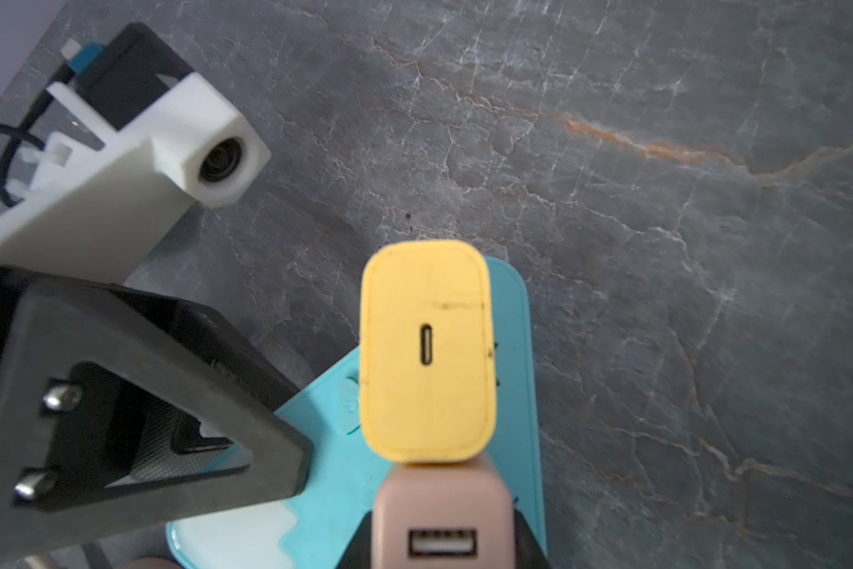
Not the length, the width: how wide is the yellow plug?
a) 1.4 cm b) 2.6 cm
b
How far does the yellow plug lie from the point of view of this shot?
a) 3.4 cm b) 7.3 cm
b
